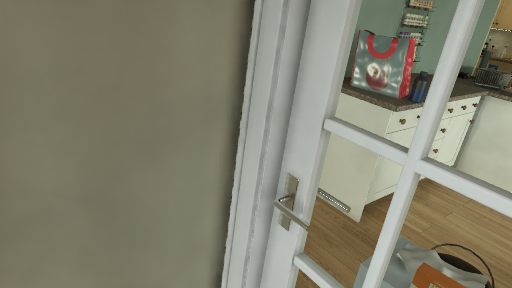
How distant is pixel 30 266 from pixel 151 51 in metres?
0.48

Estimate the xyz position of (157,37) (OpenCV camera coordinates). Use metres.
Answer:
(-0.186, -0.201, 0.651)

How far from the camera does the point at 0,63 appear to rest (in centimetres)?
51.8

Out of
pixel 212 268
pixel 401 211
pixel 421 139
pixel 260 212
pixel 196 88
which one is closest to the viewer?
pixel 421 139

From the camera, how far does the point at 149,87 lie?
68.0 cm

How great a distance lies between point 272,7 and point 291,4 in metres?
0.04

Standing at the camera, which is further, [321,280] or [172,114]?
[321,280]

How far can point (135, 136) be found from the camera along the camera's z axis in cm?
70.2

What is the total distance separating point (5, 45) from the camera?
0.51m

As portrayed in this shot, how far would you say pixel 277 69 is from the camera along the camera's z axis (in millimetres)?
728

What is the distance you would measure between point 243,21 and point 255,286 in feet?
2.38

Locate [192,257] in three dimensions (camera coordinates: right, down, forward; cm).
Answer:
(-17.6, 31.4, 95.2)

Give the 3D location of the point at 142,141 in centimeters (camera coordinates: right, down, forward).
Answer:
(-23.6, -0.5, 71.7)

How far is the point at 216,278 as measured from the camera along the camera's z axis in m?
1.06

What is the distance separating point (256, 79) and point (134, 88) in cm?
25.9

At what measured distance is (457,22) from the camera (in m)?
0.50

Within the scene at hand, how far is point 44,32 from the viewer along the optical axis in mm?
537

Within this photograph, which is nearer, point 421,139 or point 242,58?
point 421,139

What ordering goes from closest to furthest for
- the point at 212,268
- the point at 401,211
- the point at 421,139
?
the point at 421,139 → the point at 401,211 → the point at 212,268

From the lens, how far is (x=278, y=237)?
90.0cm

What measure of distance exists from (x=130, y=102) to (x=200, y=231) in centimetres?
42.2

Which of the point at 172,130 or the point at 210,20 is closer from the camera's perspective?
the point at 210,20

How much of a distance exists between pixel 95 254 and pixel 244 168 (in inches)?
15.10
